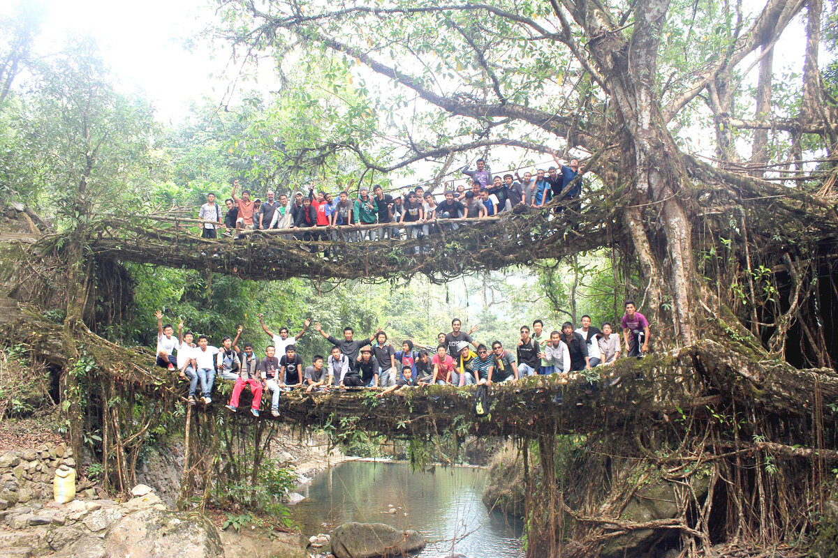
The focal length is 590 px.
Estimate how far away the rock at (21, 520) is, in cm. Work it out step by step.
Endpoints: (9, 522), (34, 515)
Actual size ≈ 38.1 cm
Apparent size = √((34 - 9)² + (522 - 515)²) = 26 px
Depth = focal length · actual size / apparent size = 590 · 38.1 / 26 = 864.6 cm
